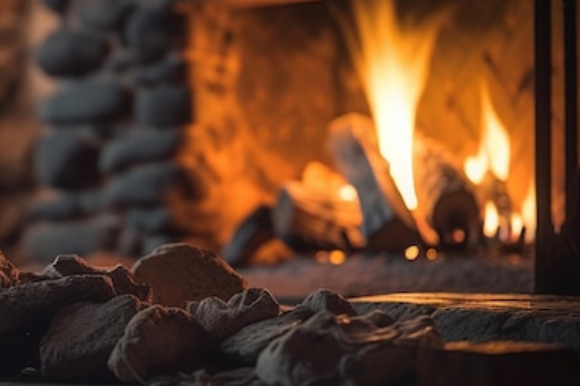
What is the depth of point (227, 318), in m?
2.25
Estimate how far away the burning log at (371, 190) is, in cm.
370.9
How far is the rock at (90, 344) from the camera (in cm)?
220.9
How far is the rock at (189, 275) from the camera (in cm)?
260.9
